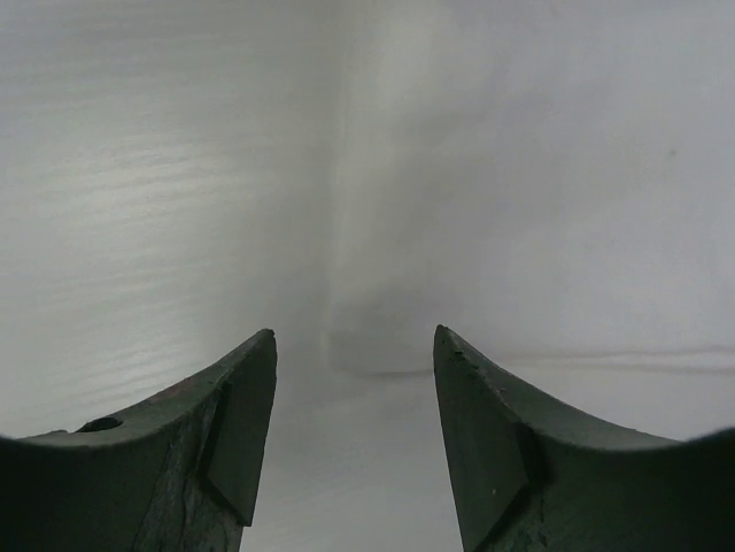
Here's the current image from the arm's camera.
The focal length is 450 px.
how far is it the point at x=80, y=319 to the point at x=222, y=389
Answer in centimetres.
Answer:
approx. 9 cm
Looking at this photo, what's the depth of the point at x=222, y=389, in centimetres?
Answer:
approx. 9 cm
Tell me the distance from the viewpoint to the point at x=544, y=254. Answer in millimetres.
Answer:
approx. 187 mm
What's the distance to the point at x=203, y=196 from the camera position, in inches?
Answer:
approx. 6 in
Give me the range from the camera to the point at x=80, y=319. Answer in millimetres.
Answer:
approx. 156 mm
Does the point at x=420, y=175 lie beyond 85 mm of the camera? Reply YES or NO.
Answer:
YES
